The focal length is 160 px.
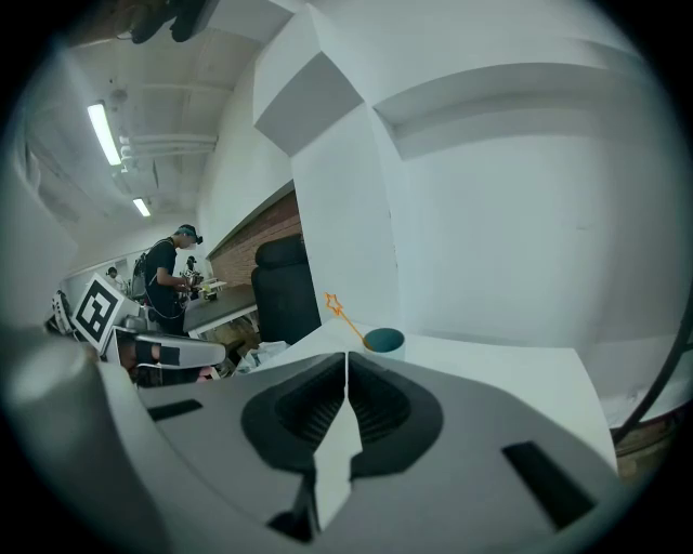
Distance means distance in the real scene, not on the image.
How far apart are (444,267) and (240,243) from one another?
6.761ft

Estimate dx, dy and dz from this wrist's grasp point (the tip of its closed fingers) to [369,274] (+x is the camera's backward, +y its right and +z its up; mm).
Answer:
(-403, 80, 52)

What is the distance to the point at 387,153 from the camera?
0.418 m

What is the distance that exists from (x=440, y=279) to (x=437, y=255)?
0.279ft

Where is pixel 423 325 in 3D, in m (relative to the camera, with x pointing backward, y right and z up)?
(-0.607, 0.312, -0.207)

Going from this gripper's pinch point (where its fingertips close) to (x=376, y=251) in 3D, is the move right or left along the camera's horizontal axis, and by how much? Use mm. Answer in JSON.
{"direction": "right", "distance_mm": 94}

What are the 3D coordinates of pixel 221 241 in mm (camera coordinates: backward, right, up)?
(-2003, -1810, 465)

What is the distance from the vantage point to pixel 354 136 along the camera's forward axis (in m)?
0.407

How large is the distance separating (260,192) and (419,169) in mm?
941

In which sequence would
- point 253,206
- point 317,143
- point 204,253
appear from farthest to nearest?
1. point 204,253
2. point 253,206
3. point 317,143

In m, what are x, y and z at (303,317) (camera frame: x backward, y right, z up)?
(-0.841, -0.229, -0.234)

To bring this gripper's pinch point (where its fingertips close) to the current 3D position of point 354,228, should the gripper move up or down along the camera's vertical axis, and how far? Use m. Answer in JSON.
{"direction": "up", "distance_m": 0.195}

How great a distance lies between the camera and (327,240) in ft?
1.940

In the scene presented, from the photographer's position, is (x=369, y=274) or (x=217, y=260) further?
(x=217, y=260)

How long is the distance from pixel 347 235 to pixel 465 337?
1.864 feet

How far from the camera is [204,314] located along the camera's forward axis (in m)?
1.010

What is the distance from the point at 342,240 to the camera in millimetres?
545

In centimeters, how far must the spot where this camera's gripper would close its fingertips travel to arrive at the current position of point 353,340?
41.3

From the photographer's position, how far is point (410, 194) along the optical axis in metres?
0.516

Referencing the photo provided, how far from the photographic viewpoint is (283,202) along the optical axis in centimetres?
100.7

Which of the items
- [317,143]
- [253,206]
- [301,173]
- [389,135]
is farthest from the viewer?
[253,206]

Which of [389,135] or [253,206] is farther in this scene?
[253,206]

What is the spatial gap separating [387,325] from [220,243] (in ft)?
9.165

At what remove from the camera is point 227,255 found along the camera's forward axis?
233.1cm

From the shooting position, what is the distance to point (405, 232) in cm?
48.0

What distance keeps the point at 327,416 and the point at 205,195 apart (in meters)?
3.745
